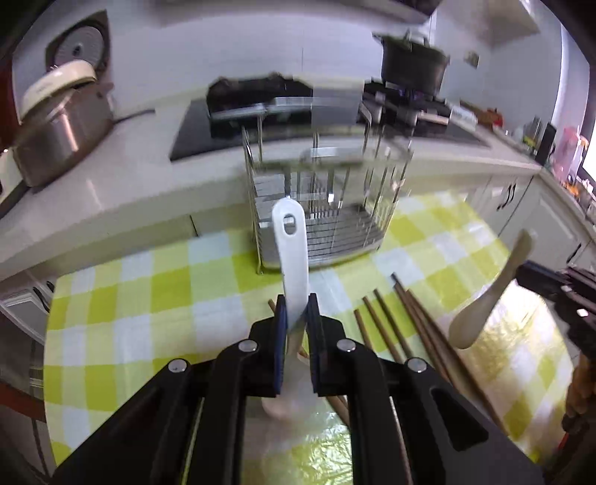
Find the distance between pixel column 135, row 282 and the camera.

24.8cm

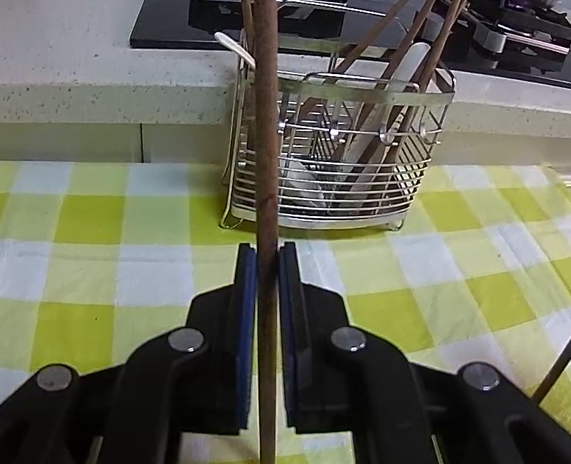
Find the distance between pixel column 408, row 220 and the camera.

40.1cm

